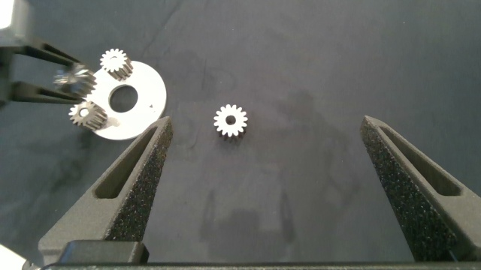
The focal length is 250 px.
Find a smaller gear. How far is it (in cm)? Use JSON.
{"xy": [87, 113], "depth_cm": 36.0}
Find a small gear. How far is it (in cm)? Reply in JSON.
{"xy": [116, 64], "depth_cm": 38.0}
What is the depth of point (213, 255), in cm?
34.0
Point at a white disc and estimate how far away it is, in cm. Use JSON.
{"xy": [128, 124], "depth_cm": 38.2}
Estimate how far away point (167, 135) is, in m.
0.121
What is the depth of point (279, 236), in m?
0.347
